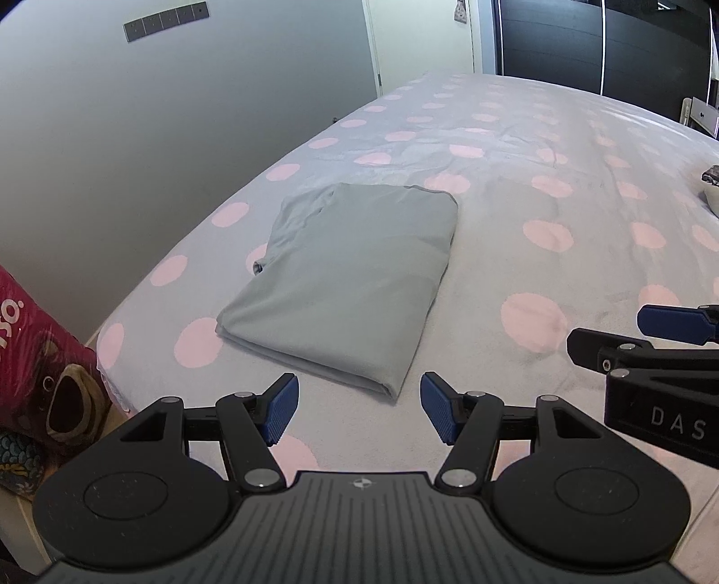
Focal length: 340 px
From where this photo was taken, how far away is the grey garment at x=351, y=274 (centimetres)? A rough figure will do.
35 cm
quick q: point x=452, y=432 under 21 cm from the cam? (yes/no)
yes
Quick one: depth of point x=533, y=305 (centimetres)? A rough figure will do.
32 cm
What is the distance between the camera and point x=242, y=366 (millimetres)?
329 mm
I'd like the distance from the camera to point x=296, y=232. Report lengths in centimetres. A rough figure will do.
41 cm
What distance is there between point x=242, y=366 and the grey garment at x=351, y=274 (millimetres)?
149 mm
